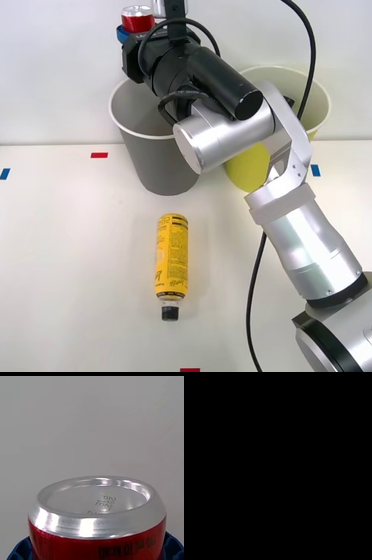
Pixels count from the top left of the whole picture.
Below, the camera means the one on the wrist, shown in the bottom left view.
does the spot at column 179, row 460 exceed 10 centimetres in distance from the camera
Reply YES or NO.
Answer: YES.
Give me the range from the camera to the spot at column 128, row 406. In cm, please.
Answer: The depth is 18.7 centimetres.
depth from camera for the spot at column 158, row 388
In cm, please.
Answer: That's 17.1 centimetres.
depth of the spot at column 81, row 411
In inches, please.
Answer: I'd say 8.1 inches.
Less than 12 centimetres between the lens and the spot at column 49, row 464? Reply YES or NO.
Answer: NO.
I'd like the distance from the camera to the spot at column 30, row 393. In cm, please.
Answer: It's 22.3 centimetres away.
